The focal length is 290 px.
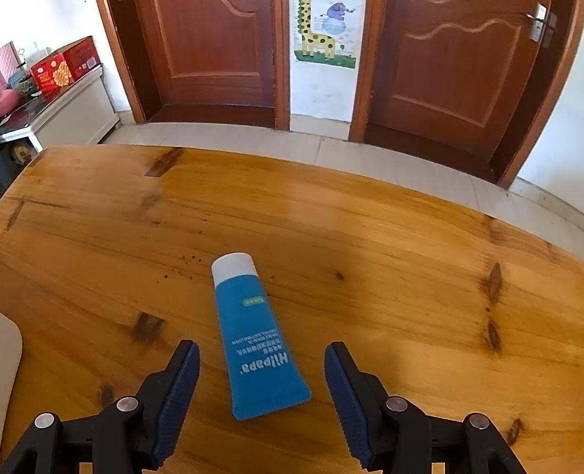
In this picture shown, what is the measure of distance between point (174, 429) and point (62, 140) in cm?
156.8

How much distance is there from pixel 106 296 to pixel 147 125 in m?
1.634

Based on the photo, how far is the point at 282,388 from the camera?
0.122 meters

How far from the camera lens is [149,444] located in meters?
0.054

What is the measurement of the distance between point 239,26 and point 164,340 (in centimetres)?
148.0

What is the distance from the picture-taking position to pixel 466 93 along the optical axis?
1133 mm

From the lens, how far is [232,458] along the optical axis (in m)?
0.108

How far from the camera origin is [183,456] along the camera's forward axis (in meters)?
0.106

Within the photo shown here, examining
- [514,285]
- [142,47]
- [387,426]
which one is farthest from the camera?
[142,47]

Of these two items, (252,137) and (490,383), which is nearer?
(490,383)

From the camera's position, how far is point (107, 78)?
1208 millimetres

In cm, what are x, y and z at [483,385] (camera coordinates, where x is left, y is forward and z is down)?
(-11.6, 12.9, 8.1)

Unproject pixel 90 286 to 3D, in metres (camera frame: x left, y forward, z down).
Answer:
(0.133, 0.159, 0.030)

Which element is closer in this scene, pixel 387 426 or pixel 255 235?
pixel 387 426

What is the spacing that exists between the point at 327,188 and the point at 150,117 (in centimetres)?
168.4

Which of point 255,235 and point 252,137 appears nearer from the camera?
point 255,235

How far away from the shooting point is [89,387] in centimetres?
12.1

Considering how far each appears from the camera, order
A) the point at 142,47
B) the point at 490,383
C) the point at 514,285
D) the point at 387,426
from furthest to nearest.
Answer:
the point at 142,47, the point at 514,285, the point at 490,383, the point at 387,426

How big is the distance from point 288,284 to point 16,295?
0.700ft

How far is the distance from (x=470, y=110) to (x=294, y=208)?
1.499 m

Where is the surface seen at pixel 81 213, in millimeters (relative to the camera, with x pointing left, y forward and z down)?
(173, 198, -25)

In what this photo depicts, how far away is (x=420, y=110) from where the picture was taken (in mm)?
1294

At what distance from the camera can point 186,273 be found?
6.59 inches
